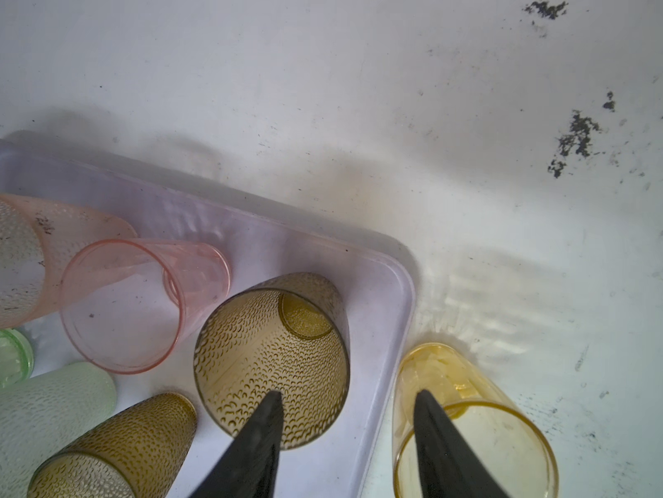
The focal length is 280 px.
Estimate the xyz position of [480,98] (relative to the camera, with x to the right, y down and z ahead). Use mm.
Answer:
(112, -106, 201)

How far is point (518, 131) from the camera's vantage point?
20.0cm

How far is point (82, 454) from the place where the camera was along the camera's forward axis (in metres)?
0.180

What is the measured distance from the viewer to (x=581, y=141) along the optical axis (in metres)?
0.195

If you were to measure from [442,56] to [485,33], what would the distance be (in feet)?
0.112

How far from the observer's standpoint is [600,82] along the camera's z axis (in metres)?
0.190

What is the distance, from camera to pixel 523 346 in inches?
8.51

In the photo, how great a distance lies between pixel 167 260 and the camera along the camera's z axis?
0.540 ft

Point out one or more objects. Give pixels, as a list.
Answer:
- frosted green glass [25,418]

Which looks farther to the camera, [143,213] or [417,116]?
[143,213]

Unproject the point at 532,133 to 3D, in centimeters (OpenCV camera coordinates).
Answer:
(15.1, -8.1, 19.9)

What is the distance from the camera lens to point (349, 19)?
8.16 inches

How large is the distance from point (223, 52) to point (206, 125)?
0.053m

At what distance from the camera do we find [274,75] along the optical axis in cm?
21.8

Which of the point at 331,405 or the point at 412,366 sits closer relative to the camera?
the point at 331,405

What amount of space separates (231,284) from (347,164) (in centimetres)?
13.1

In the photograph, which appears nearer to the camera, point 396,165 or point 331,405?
point 331,405

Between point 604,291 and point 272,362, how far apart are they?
256 millimetres
